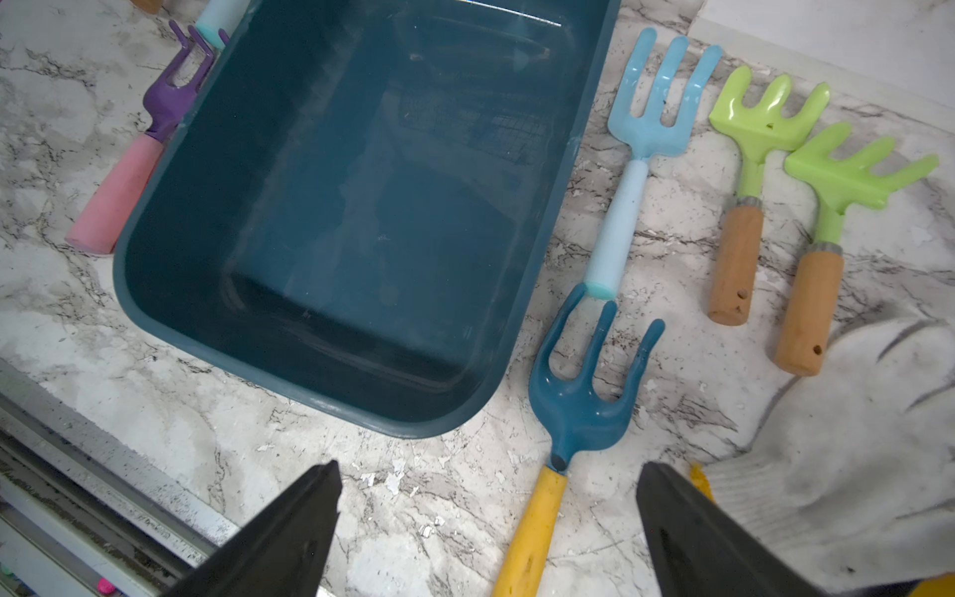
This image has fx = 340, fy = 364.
[INFO] hand lateral shift for the light blue rake at [645, 118] (metres): 0.132 right
[INFO] hand lateral shift for the white glove (metres): 0.232 right
[INFO] hand lateral shift for the dark teal storage box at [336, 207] (metres): 0.117 left
[INFO] hand lateral shift for the hand rake at [578, 409] (metres): 0.063 right
[INFO] remaining fingertip advance to the hand rake at [578, 409] (metres): 0.104
[INFO] the light blue rake at [645, 118] vertical displacement from gripper boresight, wrist camera (metres): 0.087 up
